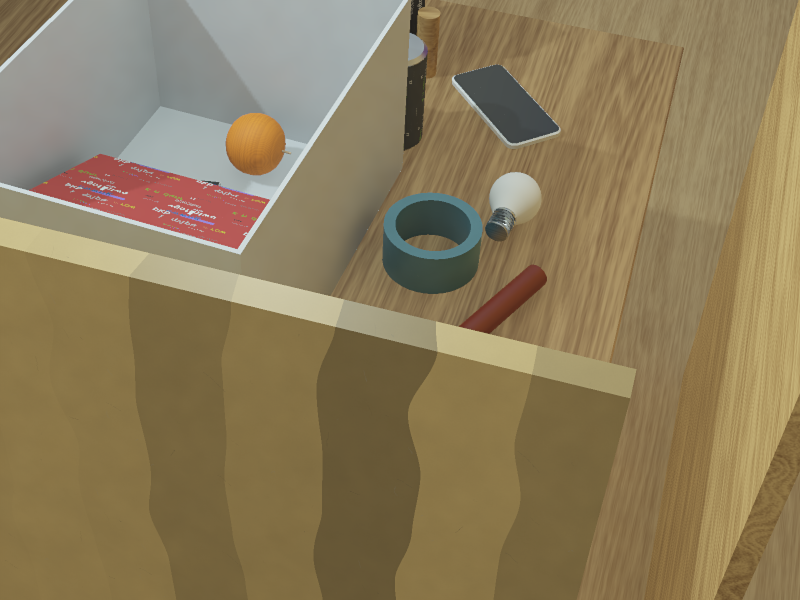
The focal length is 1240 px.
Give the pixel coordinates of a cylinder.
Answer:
(429, 35)

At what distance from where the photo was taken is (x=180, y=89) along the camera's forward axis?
4.612ft

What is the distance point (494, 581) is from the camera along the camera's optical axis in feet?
2.48

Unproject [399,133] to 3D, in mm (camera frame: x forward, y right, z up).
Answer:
(1323, -1, 178)

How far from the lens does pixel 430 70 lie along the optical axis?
1490mm

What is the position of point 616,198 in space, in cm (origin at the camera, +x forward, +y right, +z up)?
(135.6, 23.7, 11.1)

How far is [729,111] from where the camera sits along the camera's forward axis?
8.153 ft

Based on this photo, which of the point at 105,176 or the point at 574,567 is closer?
the point at 574,567

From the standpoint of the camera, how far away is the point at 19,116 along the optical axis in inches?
45.44

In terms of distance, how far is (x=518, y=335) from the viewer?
1.21 m

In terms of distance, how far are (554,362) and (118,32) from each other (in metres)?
0.82

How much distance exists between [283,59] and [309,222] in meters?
0.30

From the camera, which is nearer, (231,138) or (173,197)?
(173,197)

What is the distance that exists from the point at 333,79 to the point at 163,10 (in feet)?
0.66

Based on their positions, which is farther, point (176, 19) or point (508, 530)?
point (176, 19)

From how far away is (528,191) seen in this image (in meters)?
1.28

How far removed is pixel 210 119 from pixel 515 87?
362 millimetres

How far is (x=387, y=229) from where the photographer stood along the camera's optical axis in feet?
4.05
